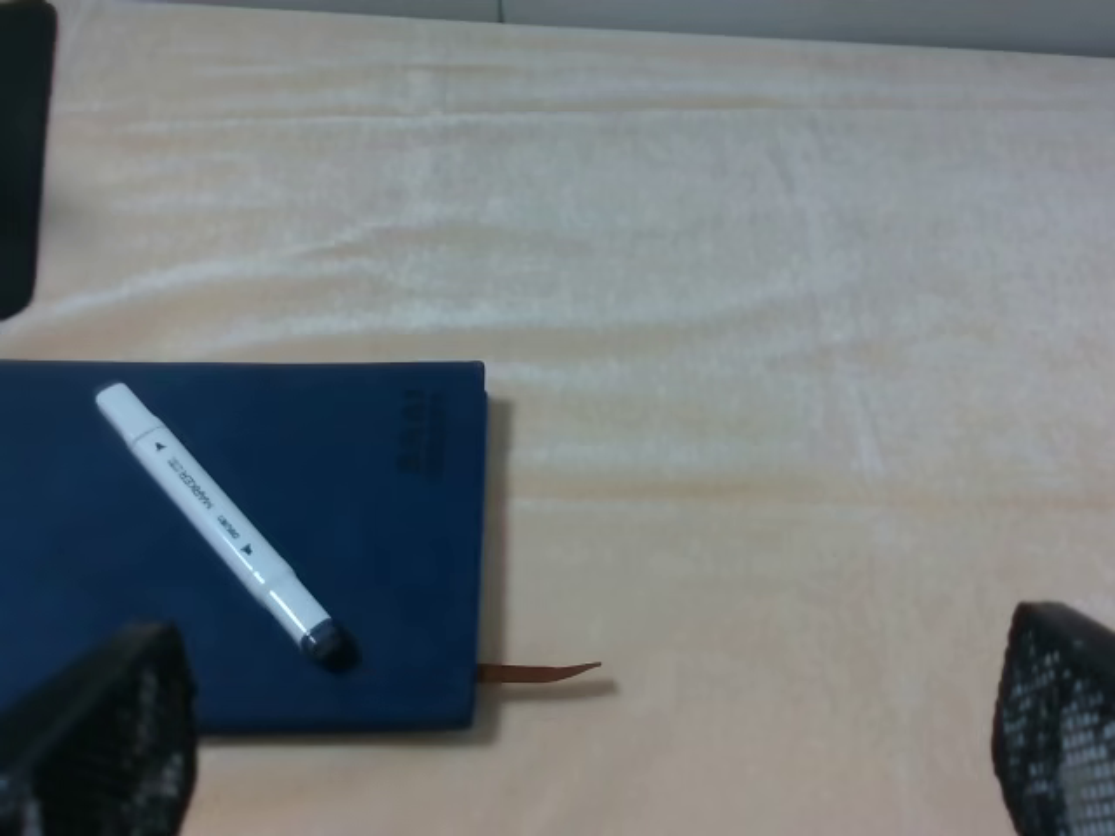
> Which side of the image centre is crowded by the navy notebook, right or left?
left
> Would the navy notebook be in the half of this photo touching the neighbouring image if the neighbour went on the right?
no
